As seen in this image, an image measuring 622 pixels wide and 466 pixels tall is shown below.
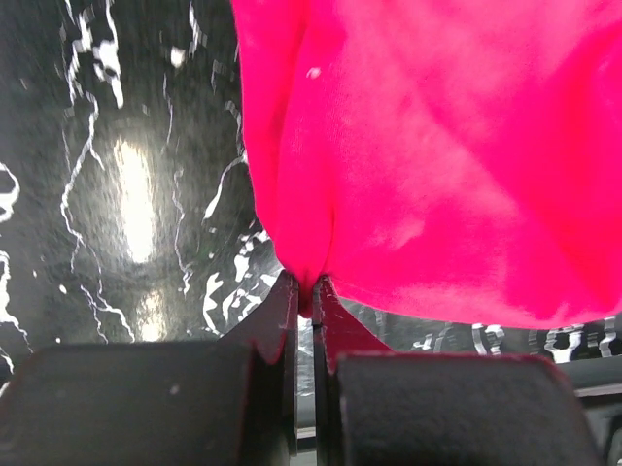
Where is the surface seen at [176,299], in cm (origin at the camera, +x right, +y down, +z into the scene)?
(-7.6, 3.5, 21.0)

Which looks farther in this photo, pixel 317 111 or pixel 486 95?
pixel 486 95

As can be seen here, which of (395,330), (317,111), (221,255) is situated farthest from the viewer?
(395,330)

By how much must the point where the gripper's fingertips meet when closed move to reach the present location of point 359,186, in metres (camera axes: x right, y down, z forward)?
(0.023, -0.042, 0.023)

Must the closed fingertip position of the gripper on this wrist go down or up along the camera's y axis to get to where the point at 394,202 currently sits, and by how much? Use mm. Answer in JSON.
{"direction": "up", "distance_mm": 35}

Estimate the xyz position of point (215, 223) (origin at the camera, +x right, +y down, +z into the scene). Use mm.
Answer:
(-52, -7, 204)

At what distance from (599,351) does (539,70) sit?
21.4 centimetres

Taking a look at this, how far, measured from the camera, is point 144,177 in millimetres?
192

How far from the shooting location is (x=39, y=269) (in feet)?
0.634

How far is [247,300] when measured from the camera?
0.218 meters

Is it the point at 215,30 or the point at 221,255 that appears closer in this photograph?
the point at 215,30

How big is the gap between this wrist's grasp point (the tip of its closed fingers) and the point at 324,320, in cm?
5.3

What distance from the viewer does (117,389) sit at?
3.2cm

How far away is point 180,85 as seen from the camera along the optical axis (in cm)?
18.5

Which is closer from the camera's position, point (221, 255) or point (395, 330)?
point (221, 255)

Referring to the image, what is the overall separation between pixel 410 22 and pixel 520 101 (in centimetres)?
6.8

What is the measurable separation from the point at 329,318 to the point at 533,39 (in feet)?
0.579

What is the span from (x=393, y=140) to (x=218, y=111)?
88 mm

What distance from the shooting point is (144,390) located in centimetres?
3.3

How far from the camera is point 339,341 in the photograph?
0.085 m

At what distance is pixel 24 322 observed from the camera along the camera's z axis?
19.8 cm

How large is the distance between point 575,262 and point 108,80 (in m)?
0.247

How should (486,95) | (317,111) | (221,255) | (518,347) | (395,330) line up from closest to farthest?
(317,111) < (486,95) < (221,255) < (395,330) < (518,347)

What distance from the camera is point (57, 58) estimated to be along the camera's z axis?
0.567 ft

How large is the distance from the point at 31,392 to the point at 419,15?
195 millimetres

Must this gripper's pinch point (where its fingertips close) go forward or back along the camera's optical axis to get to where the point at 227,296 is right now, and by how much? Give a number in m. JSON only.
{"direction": "forward", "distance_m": 0.066}

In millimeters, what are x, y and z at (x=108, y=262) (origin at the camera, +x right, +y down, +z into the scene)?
(-108, 14, 199)
